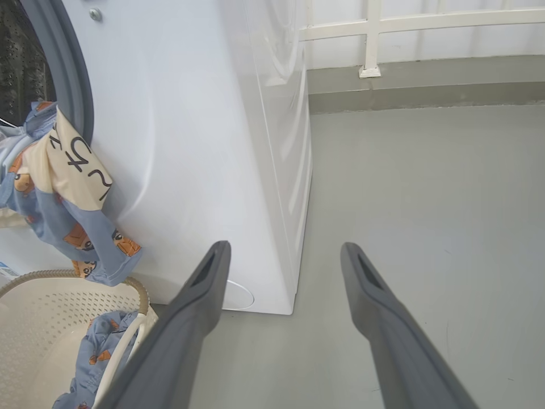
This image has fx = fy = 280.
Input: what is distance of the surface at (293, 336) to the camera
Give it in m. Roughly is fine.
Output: about 0.42 m
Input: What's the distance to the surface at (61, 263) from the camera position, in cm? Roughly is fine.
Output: about 43 cm
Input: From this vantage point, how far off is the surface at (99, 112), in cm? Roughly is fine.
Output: about 25 cm
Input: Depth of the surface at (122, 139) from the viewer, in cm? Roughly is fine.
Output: about 26 cm
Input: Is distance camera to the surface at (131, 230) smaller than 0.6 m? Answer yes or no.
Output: yes
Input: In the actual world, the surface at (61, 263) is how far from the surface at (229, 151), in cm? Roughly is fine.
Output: about 38 cm
